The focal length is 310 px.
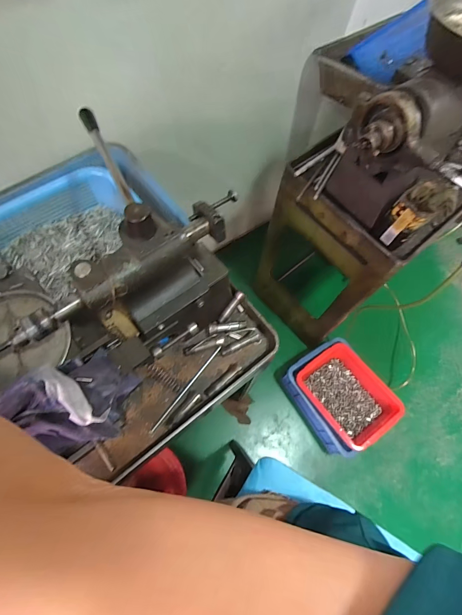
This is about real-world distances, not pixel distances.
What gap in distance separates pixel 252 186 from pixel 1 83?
828mm

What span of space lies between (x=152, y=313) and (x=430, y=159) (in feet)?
1.651

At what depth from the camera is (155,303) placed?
1.513 ft

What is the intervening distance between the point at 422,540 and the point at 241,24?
1627 millimetres

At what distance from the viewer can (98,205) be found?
653 millimetres

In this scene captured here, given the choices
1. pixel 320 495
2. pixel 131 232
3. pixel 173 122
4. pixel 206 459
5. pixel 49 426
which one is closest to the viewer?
pixel 49 426

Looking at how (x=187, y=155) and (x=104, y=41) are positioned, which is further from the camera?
(x=187, y=155)

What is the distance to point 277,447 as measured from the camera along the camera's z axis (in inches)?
45.84

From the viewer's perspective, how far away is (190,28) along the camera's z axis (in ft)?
1.966

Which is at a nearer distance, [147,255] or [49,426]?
[49,426]

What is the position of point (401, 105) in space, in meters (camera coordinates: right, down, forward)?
(0.268, -0.318, 0.483)

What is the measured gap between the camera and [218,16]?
24.54 inches

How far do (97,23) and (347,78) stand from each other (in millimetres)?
626

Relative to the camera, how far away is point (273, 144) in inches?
42.44

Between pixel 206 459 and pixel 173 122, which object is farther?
pixel 206 459

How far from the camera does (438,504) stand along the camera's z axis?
3.702 ft

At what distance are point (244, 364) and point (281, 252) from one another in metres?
0.697

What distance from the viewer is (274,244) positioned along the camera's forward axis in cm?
115.0

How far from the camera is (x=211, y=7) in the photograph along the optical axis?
1.983ft

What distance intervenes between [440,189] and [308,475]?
1.027 meters

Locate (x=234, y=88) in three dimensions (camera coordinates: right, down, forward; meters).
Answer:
(0.010, -0.558, 0.781)

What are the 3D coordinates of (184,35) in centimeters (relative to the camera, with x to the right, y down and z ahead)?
(-9.2, -53.3, 60.1)

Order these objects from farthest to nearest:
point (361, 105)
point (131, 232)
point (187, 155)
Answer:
point (187, 155)
point (361, 105)
point (131, 232)
